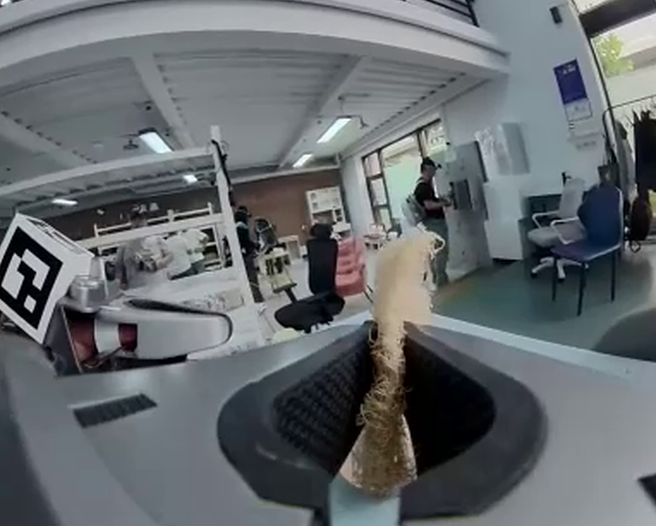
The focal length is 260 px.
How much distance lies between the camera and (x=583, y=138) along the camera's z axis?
1657mm

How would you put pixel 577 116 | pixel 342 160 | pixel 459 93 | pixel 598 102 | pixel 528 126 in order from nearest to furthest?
1. pixel 598 102
2. pixel 577 116
3. pixel 528 126
4. pixel 459 93
5. pixel 342 160

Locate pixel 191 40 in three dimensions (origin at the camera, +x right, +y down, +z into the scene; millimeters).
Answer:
(-1057, -1440, 1346)

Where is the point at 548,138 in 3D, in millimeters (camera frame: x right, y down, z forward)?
(2493, -1321, 2020)

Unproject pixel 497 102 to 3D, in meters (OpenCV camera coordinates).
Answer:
(2.172, -2.043, 2.451)

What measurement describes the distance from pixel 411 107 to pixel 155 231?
4177 mm

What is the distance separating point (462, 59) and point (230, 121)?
10.743 feet

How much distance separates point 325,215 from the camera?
494.2 cm

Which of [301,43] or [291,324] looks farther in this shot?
[291,324]

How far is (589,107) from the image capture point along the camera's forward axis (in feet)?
4.745

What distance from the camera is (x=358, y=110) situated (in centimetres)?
370.6

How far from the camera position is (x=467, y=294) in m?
2.381

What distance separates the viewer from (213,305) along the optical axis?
2512mm

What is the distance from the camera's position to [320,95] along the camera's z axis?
303.4 cm

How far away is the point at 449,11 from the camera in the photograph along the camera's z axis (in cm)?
204.0

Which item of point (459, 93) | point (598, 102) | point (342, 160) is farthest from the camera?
point (342, 160)

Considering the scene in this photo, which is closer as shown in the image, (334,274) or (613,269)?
(613,269)

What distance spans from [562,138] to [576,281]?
5.405 feet

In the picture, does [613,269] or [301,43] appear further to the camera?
[301,43]

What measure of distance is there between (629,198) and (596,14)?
2115mm

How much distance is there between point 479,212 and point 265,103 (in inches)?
127.33

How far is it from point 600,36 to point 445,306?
345.5cm

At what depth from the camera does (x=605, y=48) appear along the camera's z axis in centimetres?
108.1
